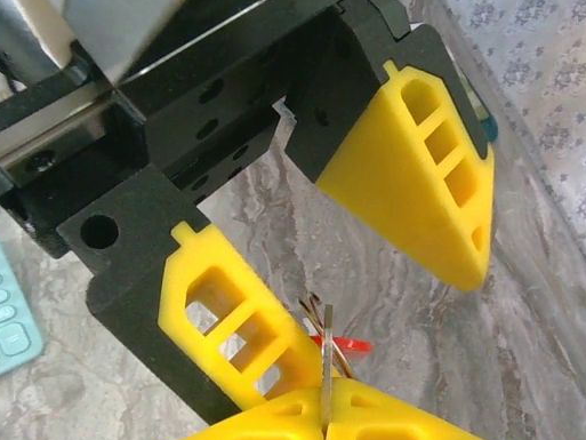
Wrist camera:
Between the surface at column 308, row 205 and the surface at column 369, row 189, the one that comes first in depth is the surface at column 369, row 189.
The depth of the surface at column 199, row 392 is 8.4 centimeters.
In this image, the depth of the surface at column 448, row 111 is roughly 11.6 centimeters.
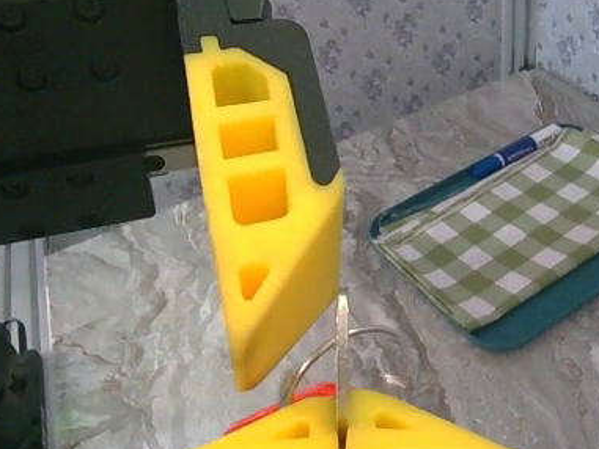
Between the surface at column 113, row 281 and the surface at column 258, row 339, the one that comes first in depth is the surface at column 258, row 339.
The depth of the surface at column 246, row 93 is 12.6 centimeters.
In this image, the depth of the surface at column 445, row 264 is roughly 61.5 centimeters.
